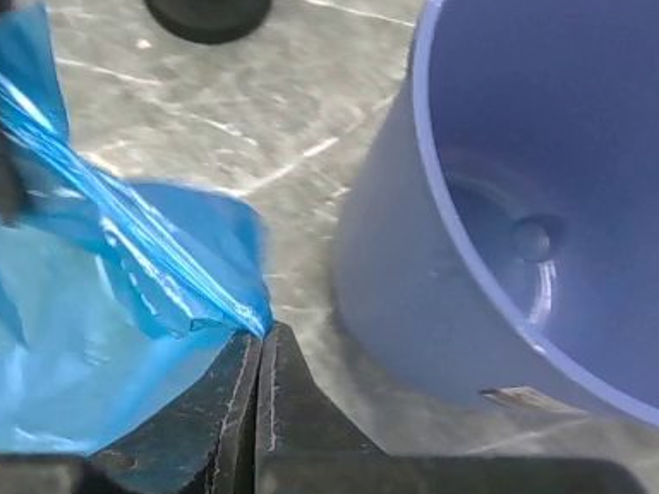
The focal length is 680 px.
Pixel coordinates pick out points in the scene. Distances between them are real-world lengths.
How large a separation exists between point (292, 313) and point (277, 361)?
386mm

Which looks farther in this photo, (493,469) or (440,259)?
(440,259)

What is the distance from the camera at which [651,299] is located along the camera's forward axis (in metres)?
0.441

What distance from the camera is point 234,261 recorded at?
15.4 centimetres

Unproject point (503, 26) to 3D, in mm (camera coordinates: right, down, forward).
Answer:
(93, -119, 370)

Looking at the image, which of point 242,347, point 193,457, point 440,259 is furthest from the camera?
point 440,259

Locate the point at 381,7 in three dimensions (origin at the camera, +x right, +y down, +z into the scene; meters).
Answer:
(0.045, -0.208, 0.592)

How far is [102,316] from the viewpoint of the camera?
0.554 feet

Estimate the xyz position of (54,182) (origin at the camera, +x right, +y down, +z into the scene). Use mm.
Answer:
(-61, -14, 146)

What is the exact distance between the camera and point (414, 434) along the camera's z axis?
0.498 metres

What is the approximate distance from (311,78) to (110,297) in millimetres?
424

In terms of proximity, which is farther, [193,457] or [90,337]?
[90,337]

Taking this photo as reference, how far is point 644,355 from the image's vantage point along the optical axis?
404 mm

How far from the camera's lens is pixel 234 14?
0.543m

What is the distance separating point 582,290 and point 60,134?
0.452 meters

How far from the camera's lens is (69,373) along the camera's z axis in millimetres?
179

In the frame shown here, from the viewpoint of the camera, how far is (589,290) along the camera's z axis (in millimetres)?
510

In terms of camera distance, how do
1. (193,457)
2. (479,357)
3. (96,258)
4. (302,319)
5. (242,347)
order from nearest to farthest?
(193,457), (242,347), (96,258), (479,357), (302,319)

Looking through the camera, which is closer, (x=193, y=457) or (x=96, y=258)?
(x=193, y=457)

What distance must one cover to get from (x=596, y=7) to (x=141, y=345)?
318 mm

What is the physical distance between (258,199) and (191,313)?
0.375m

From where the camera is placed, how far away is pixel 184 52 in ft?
1.773

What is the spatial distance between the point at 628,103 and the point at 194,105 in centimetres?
31.0
